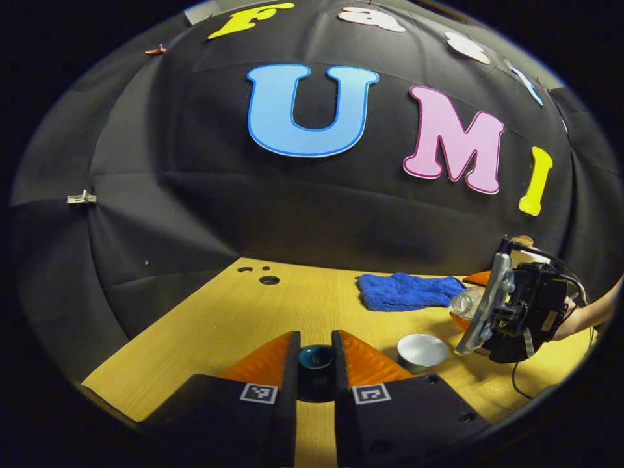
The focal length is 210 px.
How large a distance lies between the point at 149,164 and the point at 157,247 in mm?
289

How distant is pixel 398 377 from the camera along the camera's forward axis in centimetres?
6.9

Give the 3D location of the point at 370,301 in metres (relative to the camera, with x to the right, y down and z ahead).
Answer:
(0.131, 0.173, 0.440)

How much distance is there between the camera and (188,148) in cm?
46.7

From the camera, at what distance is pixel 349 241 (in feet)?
1.977

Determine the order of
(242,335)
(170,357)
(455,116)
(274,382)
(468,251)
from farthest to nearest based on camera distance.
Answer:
(468,251)
(455,116)
(242,335)
(170,357)
(274,382)

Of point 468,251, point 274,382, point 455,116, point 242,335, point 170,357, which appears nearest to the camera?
point 274,382

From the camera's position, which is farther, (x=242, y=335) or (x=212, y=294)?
(x=212, y=294)

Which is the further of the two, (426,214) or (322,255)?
(322,255)

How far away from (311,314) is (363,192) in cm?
35.8

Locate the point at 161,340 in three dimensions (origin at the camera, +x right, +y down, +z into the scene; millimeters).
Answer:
(-244, 192, 228)

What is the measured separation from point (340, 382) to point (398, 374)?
0.093 ft

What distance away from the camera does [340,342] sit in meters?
0.117

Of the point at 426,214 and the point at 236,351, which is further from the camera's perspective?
the point at 426,214

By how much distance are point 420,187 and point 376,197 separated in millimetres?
134

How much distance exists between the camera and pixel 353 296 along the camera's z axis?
19.71 inches

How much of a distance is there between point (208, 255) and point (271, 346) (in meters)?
0.606

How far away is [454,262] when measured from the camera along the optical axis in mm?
608

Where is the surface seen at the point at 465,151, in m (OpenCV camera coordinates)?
(0.437, -0.272, 0.436)

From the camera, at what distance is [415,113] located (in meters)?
0.413

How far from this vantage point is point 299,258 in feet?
2.137

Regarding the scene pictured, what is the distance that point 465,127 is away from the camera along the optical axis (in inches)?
15.79

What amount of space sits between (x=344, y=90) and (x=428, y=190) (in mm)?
376
